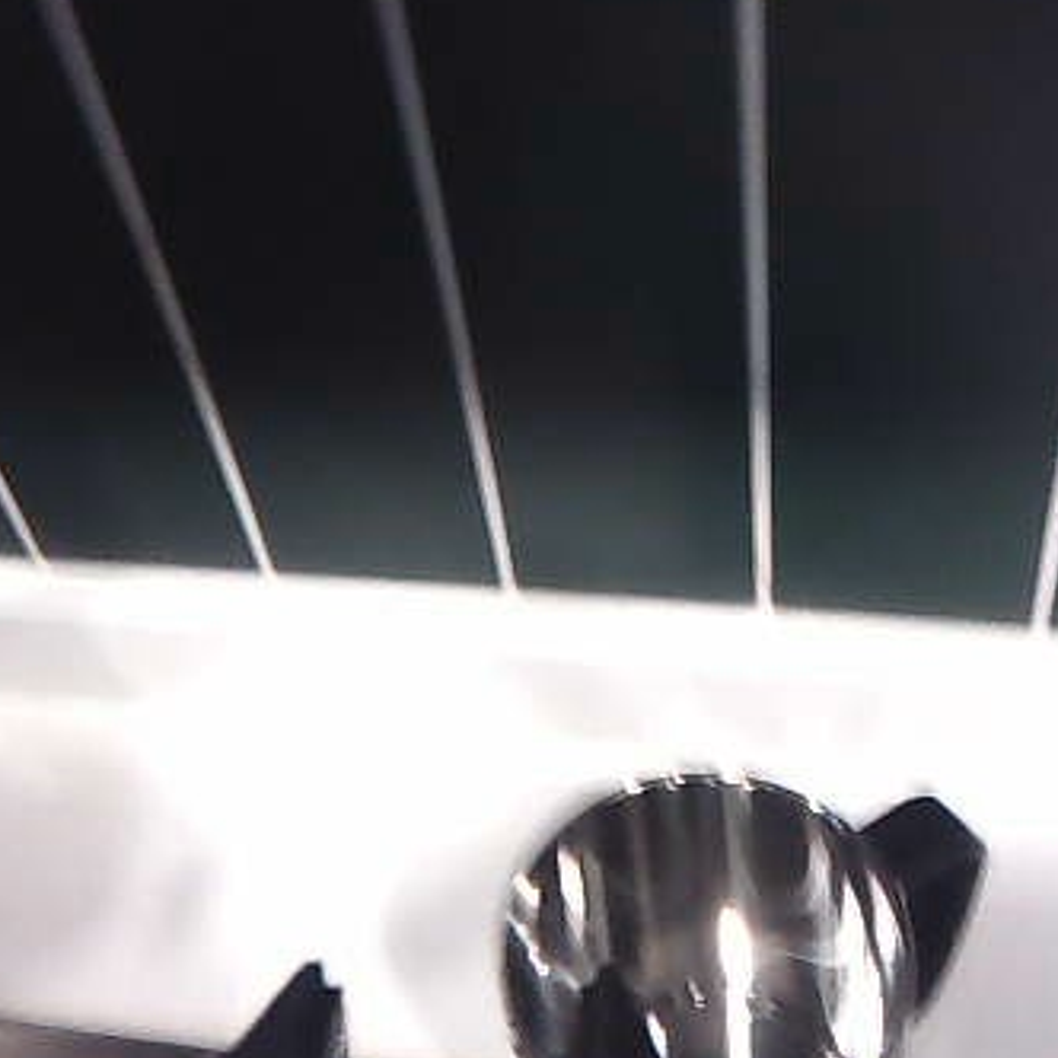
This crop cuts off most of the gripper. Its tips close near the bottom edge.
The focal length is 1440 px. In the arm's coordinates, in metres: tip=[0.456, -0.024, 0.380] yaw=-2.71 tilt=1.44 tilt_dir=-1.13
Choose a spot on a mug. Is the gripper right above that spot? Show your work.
Mug: at (740, 970)
Going straight down, the gripper lands: below the image
Gap right in the image: about 0.022 m
Gap up in the image: about 0.127 m
Image right, in the arm's axes = (cos(yaw), sin(yaw)) = (cos(-2.71), sin(-2.71)) = (-0.908, -0.418)
Image up, in the arm's axes = (-sin(yaw), cos(yaw)) = (0.418, -0.908)
Move = gap right * image right + gap up * image up = 0.022 * (-0.908, -0.418) + 0.127 * (0.418, -0.908) = (0.033, -0.125) m
Goal = tip + move = (0.456, -0.024) + (0.033, -0.125) = (0.489, -0.149) m
Length of the move = sqrt(0.033^2 + (-0.125)^2) = 0.129 m
Lined up (within 0.02 m)? 0.129 >= 0.02, so no
